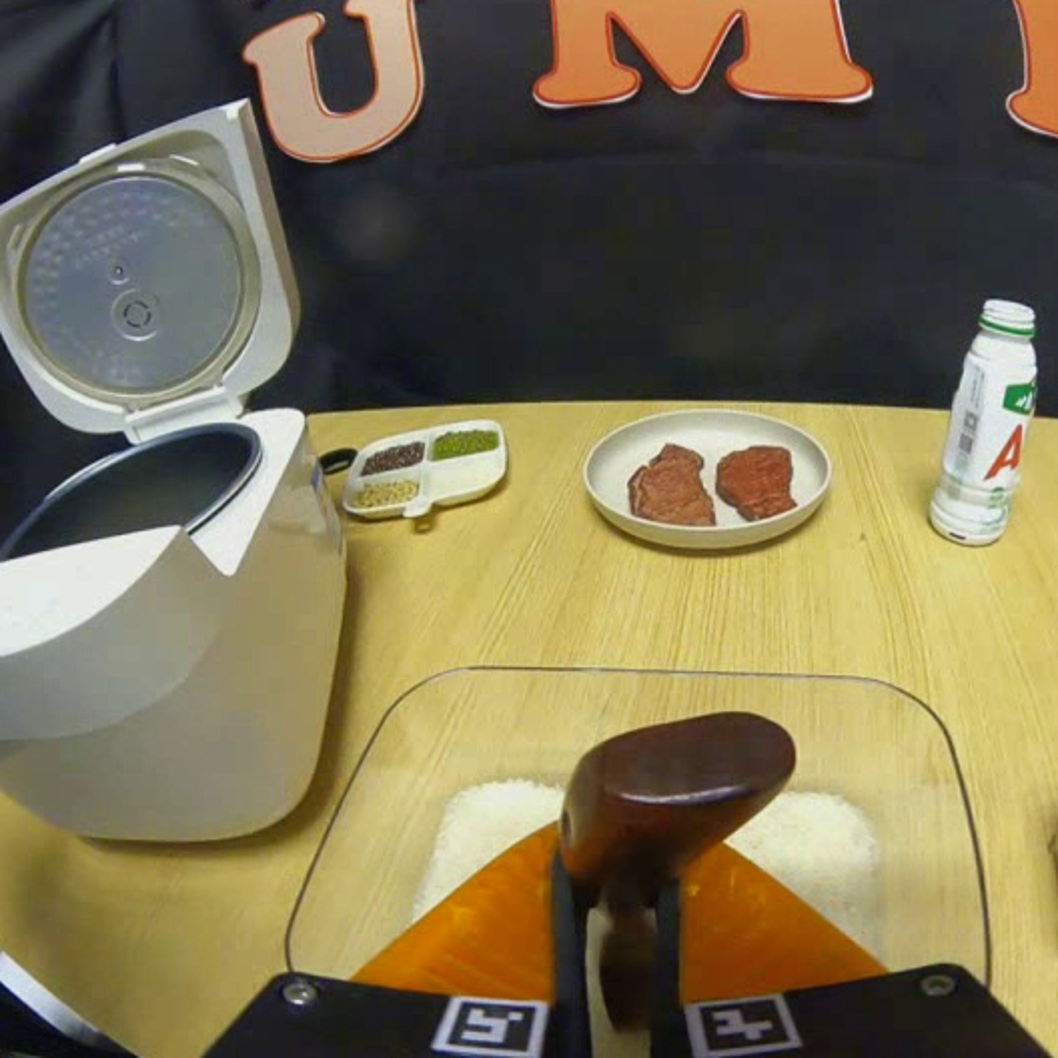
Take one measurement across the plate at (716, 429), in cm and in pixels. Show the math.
Physical size ≈ 21.4 cm
Opposite edges: (586, 479), (830, 479)
Size in the image = 830 - 586 = 244 px
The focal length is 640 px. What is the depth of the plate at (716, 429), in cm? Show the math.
Depth = focal length × physical size / size in the image = 640 × 21.4 / 244 = 56.1 cm
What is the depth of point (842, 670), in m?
0.37
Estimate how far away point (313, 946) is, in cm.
22.6
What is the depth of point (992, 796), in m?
0.27
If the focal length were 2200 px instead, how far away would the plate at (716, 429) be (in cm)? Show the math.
Depth = focal length × physical size / size in the image = 2200 × 21.4 / 244 = 193.0 cm
